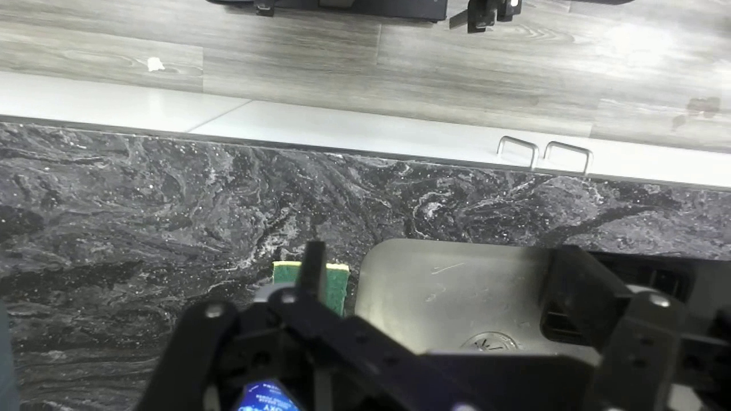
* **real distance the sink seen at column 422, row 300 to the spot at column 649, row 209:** 33.4 cm
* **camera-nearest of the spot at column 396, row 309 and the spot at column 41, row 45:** The spot at column 396, row 309
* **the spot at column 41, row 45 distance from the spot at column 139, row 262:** 98.1 cm
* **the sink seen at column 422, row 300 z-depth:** 67.2 cm
